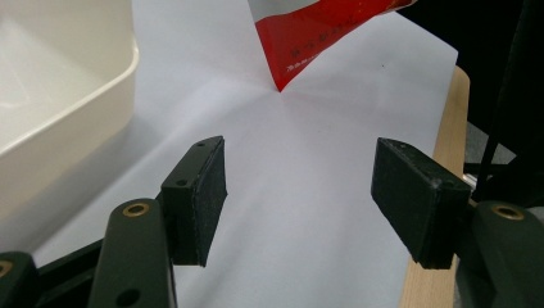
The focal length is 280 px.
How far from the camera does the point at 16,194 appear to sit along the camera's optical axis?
0.127 m

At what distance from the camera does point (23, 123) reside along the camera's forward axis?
0.160 meters

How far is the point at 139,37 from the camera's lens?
0.223m

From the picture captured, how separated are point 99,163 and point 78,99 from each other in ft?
0.162

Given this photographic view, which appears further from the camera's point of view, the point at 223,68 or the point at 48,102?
the point at 223,68

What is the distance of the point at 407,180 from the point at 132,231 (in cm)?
6.9

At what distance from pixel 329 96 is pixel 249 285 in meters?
0.175

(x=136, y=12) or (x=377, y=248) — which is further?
(x=136, y=12)

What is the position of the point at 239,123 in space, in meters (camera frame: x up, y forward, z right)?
(0.023, 0.209, -0.025)

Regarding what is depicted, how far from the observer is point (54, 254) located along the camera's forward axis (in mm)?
133

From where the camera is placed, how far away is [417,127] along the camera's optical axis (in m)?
0.274

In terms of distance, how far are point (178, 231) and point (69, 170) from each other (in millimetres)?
119

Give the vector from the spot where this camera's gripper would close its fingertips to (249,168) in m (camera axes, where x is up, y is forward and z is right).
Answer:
(-0.008, 0.080, -0.025)

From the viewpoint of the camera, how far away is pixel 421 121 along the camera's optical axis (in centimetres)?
28.1

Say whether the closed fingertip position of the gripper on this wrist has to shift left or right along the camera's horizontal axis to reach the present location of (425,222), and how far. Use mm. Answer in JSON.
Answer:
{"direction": "right", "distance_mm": 27}

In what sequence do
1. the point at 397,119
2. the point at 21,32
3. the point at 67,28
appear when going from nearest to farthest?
the point at 67,28 → the point at 21,32 → the point at 397,119

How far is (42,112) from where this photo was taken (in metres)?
0.166

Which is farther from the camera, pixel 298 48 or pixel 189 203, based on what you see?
pixel 298 48

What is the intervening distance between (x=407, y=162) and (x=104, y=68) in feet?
0.593

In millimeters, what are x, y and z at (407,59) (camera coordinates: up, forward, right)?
(115, 337, 164)

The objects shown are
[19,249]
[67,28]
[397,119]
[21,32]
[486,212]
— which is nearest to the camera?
[486,212]

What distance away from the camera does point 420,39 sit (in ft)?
1.234

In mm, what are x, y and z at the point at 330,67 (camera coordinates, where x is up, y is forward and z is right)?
(88, 280, 59)

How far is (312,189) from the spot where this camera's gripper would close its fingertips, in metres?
0.092

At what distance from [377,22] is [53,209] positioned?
15.33 inches

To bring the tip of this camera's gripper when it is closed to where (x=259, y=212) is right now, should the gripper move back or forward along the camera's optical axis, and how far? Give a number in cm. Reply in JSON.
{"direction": "forward", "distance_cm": 6.6}

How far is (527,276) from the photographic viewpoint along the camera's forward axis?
0.149ft
